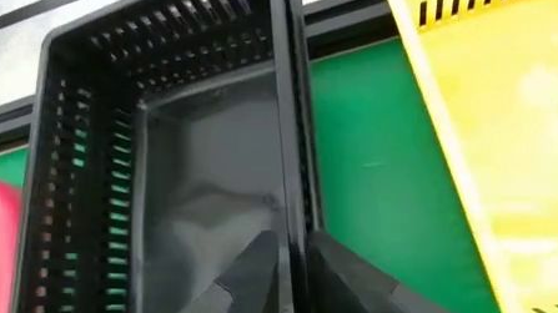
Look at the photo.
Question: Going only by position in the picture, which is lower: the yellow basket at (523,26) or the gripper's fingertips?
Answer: The gripper's fingertips are lower in the picture.

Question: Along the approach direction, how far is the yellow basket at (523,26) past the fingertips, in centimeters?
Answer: Estimated 8.2 centimeters.

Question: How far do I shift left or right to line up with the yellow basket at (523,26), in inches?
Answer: Best guess: 4.0 inches to the right.

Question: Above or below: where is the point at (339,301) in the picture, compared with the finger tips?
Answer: In the picture, the point at (339,301) is below the finger tips.

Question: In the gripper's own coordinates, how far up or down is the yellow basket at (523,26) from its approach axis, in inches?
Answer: You'd move 2.3 inches up.

